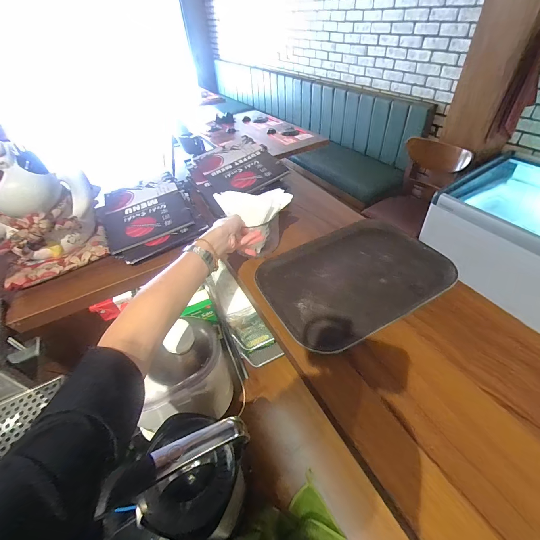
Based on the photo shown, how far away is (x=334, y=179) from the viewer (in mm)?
2712

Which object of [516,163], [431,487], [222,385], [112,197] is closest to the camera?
[431,487]

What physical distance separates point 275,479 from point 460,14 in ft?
8.245

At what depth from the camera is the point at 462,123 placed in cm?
169.3

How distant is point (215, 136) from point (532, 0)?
2.159 metres

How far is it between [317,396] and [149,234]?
50.3cm

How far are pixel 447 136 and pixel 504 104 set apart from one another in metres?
0.308

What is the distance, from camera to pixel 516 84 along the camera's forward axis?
1.459m

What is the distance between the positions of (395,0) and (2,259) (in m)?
2.749

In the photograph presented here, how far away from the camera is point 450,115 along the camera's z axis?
1.740 m

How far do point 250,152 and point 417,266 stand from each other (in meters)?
0.586

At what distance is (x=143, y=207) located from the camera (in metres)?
0.753

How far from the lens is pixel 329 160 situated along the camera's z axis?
273.0cm

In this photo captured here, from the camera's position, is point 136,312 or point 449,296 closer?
point 136,312

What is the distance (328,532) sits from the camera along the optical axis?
1.773ft

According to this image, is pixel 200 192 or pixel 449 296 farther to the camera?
pixel 200 192

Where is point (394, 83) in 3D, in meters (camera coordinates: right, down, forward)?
(0.979, -1.464, 2.262)

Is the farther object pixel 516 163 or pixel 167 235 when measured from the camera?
pixel 516 163

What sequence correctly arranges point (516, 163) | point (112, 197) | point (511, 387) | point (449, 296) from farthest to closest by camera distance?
point (516, 163)
point (112, 197)
point (449, 296)
point (511, 387)

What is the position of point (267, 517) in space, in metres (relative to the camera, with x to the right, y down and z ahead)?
(-0.006, 0.490, 0.571)

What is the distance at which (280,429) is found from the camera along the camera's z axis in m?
0.696

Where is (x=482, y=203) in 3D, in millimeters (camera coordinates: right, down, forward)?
(1307, -411, 1774)

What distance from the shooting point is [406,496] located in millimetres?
329
